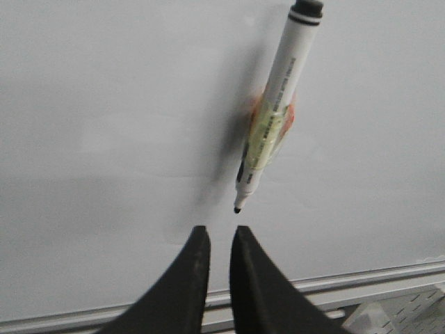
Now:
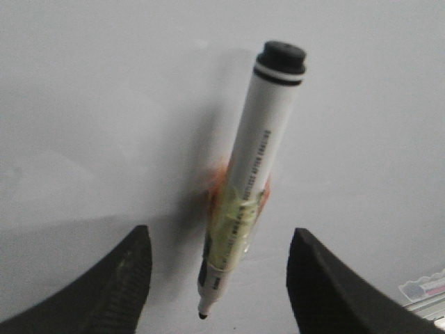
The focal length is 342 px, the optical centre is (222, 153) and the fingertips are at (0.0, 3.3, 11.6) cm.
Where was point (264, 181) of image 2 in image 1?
[289, 98]
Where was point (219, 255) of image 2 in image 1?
[253, 156]
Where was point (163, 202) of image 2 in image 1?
[216, 120]
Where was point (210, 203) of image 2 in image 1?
[250, 119]
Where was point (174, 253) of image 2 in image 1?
[220, 161]
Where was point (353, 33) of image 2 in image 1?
out of view
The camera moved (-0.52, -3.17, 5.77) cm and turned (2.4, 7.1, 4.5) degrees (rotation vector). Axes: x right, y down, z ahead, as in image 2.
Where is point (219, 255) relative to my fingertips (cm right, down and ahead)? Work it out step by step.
Same point in image 1: (253, 156)
Lens distortion: small
Without the rotation = (253, 156) rotated by (-2.4, -7.1, -4.5) degrees = (211, 170)
Parallax in y = 170 - 255 = -85 px
Pixels from centre = 170 - 153 = 17 px
Depth = (focal length × move down - pixels from centre × move ahead) / parallax = (342 × (-3.17) - 17 × 5.77) / (-85) = (-1084.14 - 98.09) / (-85) = -1182.23 / (-85) = 13.9 cm
Right of the camera = (x - centre x) × depth / focal length = (219 - 222) × 13.9 / 342 = -0.1 cm
Down from the camera = (y - centre y) × depth / focal length = (255 - 153) × 13.9 / 342 = 4.1 cm
Offset = (right, down, depth) - fingertips = (-0.1, 4.1, 13.9) - (0.0, 3.3, 11.6) = (-0.1, 0.8, 2.3) cm
If I closed now, would that point be between the fingertips? no
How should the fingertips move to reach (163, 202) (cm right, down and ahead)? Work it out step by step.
Same point in image 1: (216, 120)
Lens distortion: small
Without the rotation = (216, 120) rotated by (-2.4, -7.1, -4.5) degrees = (171, 136)
Parallax in y = 136 - 202 = -66 px
Pixels from centre = 136 - 153 = -17 px
Depth = (focal length × move down - pixels from centre × move ahead) / parallax = (342 × (-3.17) - (-17) × 5.77) / (-66) = (-1084.14 - (-98.09)) / (-66) = -986.05 / (-66) = 14.9 cm
Right of the camera = (x - centre x) × depth / focal length = (163 - 222) × 14.9 / 342 = -2.6 cm
Down from the camera = (y - centre y) × depth / focal length = (202 - 153) × 14.9 / 342 = 2.1 cm
Offset = (right, down, depth) - fingertips = (-2.6, 2.1, 14.9) - (0.0, 3.3, 11.6) = (-2.6, -1.2, 3.3) cm
If I closed now, would that point be between the fingertips? no
